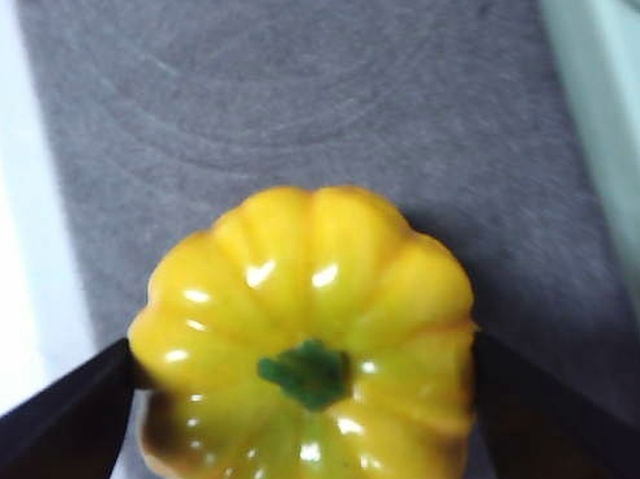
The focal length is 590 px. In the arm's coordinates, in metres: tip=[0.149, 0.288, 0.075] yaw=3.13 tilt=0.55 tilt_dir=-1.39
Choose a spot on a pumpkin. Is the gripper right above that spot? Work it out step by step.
Pumpkin: at (305, 283)
Where the gripper would land: (305, 356)
Error right in the image ≈ 0.002 m
Error up in the image ≈ 0.014 m
Image right, in the arm's axes = (cos(yaw), sin(yaw)) = (cos(3.13), sin(3.13)) = (-1.000, 0.012)
Image up, in the arm's axes = (-sin(yaw), cos(yaw)) = (-0.012, -1.000)
Move = error right × image right + error up × image up = 0.002 × (-1.000, 0.012) + 0.014 × (-0.012, -1.000) = (-0.002, -0.014) m
New position = tip + move = (0.149, 0.288) + (-0.002, -0.014) = (0.147, 0.274) m
Distance to move = √((-0.002)² + (-0.014)²) = 0.014 m
Lined up (within 0.02 m)? 0.014 < 0.02, so yes
